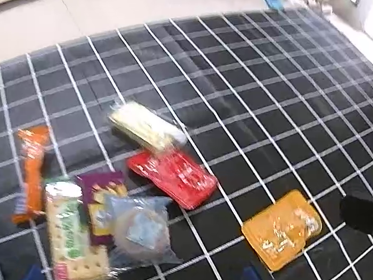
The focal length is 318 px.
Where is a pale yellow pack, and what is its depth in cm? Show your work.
Pixel: (143, 126)
Edge pixels: (113, 107), (177, 148)
Apparent span = √((177 − 113)² + (148 − 107)²) = 76 px
Actual span ≈ 9.0 cm
Distance = focal length × actual span / apparent span = 318 × 9.0 / 76 = 37.7 cm
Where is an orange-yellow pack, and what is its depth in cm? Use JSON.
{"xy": [282, 230], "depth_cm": 30.3}
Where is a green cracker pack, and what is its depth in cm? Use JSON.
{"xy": [72, 237], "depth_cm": 28.7}
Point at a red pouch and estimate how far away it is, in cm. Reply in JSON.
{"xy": [171, 177], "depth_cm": 33.1}
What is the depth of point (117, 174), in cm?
33.1
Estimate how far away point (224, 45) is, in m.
0.464
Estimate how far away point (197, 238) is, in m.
0.306
